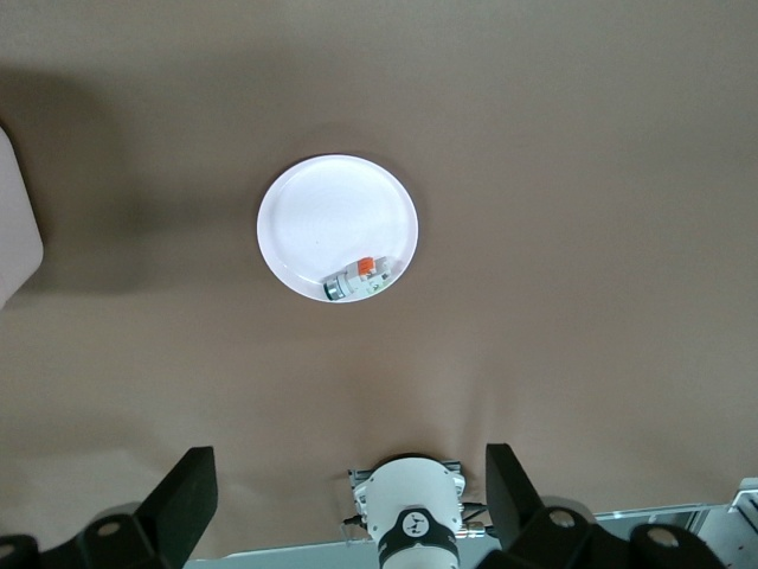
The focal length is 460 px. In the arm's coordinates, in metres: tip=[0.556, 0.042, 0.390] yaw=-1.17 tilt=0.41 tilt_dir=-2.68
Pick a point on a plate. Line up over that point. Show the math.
Plate: pixel (335, 210)
Where the gripper would land: (357, 163)
Gap right in the picture ≈ -0.027 m
Gap up in the picture ≈ -0.055 m
Picture right, in the arm's axes = (cos(yaw), sin(yaw)) = (cos(-1.17), sin(-1.17)) = (0.390, -0.921)
Picture up, in the arm's axes = (-sin(yaw), cos(yaw)) = (0.921, 0.390)
Move = gap right × picture right + gap up × picture up = -0.027 × (0.390, -0.921) + (-0.055) × (0.921, 0.390) = (-0.061, 0.003) m
Goal = tip + move = (0.556, 0.042) + (-0.061, 0.003) = (0.495, 0.045) m
Distance to move = √((-0.061)² + 0.003²) = 0.061 m
Already lined up (within 0.02 m)? 0.061 ≥ 0.02, so no
